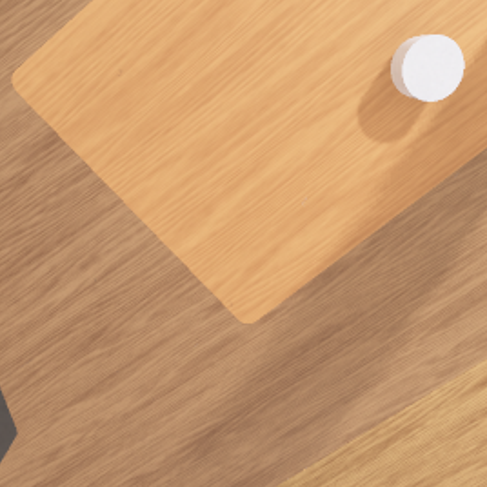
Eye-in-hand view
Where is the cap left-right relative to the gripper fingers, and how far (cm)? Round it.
right 9
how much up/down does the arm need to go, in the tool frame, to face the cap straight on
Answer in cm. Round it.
up 2
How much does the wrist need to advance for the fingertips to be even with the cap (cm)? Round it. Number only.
27
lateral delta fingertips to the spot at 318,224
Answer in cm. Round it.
right 2
